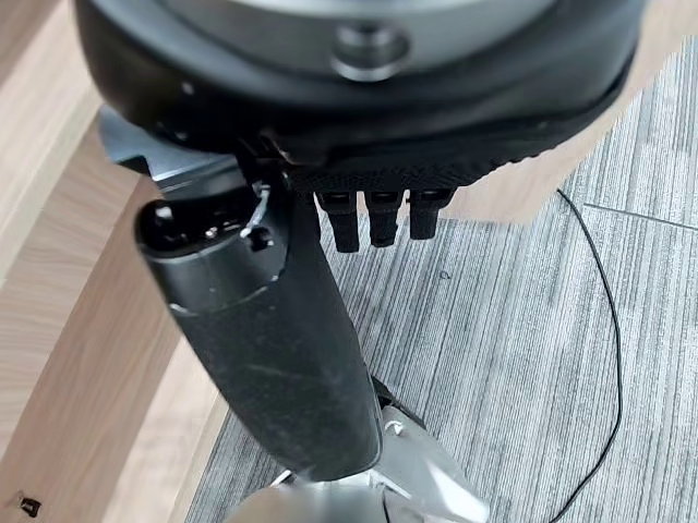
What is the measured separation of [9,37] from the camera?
10.23 inches

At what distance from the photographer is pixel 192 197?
6.3 centimetres

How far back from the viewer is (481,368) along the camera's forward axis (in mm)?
559

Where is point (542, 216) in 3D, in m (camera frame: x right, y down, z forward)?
(0.366, -0.105, 0.619)

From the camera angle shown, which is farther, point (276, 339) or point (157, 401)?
point (157, 401)

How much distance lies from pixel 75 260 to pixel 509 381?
2.504 ft

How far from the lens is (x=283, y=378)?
8.2cm

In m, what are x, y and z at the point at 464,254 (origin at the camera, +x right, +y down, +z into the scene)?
(0.218, -0.034, 0.617)

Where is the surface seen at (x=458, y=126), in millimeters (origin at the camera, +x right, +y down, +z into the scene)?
(18, -24, 55)

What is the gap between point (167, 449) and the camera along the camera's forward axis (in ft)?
1.72

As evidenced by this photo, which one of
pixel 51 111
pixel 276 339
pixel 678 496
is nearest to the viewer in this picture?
pixel 276 339

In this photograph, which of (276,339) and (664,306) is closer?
(276,339)

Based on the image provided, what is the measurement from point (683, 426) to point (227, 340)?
74.8 cm

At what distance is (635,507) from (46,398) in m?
0.97

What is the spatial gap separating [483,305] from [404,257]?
166mm

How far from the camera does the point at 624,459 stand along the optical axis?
507mm

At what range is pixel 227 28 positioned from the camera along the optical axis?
0.136 ft

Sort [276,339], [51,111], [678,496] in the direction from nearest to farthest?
1. [276,339]
2. [51,111]
3. [678,496]

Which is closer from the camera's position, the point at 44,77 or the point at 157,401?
the point at 44,77

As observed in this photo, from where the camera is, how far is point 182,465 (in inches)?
20.39

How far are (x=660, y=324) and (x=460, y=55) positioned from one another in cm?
73.1

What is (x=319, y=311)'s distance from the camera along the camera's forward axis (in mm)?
81

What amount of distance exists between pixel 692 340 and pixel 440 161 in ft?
2.45
